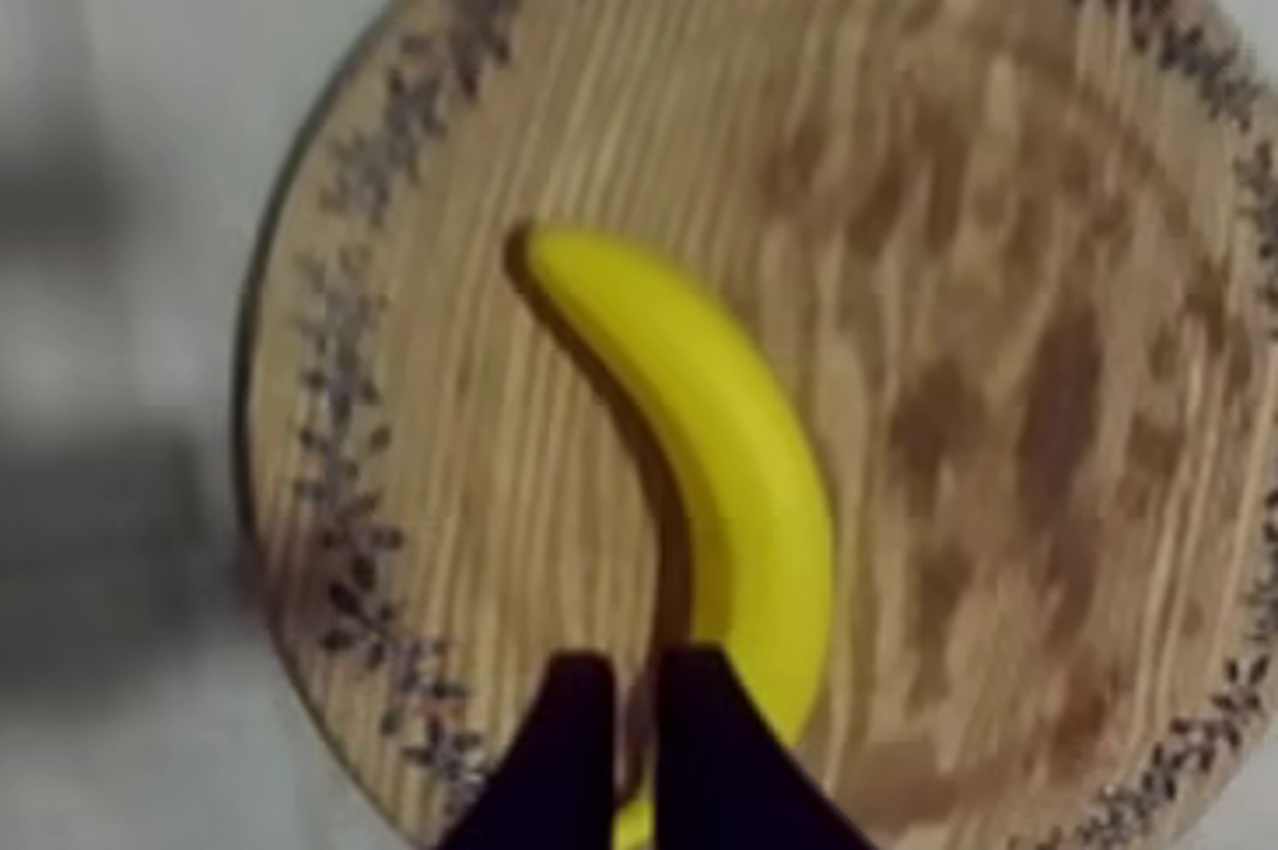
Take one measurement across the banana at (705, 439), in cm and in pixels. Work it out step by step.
Real span ≈ 13.5 cm
Edge pixels: (615, 238), (818, 691)
Apparent span = √((818 − 615)² + (691 − 238)²) = 496 px
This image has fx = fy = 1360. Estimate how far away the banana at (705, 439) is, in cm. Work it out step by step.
Depth = focal length × real span / apparent span = 1360 × 13.5 / 496 = 37.0 cm
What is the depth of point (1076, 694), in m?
0.379
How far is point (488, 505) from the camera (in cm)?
34.7
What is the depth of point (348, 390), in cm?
33.9
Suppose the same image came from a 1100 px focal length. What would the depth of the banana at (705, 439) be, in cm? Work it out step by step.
Depth = focal length × real span / apparent span = 1100 × 13.5 / 496 = 29.9 cm
